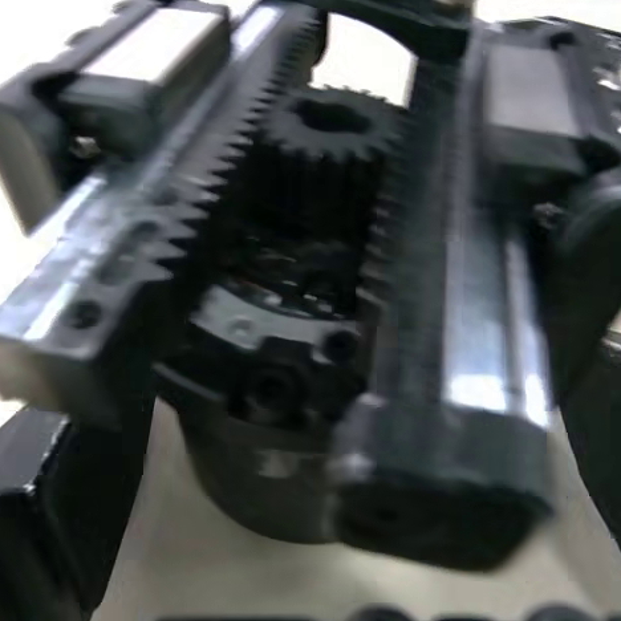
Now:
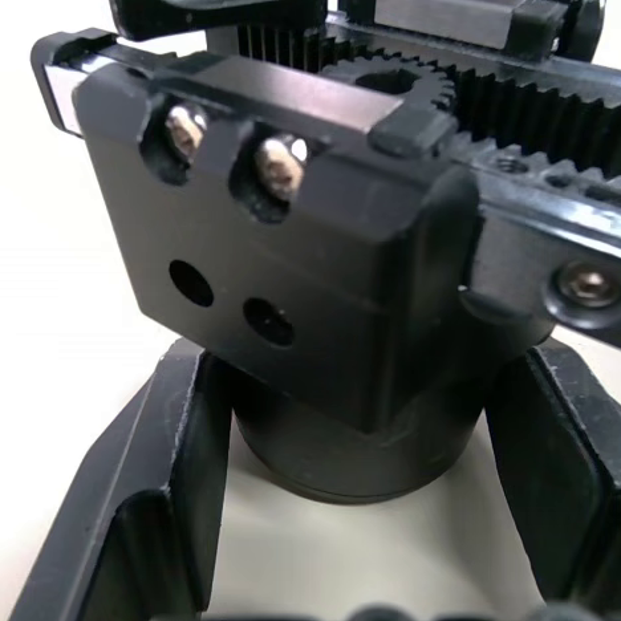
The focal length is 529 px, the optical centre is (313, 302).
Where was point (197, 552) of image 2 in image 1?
on the gripper
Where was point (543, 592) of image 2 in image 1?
on the gripper
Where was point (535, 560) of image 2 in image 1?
on the gripper
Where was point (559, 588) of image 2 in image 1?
on the gripper
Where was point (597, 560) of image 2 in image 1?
on the gripper
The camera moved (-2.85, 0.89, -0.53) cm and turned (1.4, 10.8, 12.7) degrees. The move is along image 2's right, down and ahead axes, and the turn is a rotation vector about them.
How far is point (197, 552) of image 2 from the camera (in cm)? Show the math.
Match in image 1: it moves with the camera, so can't triangulate
Estimated depth: about 6.4 cm
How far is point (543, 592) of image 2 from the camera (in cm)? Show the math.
Match in image 1: it moves with the camera, so can't triangulate
Estimated depth: about 6.7 cm
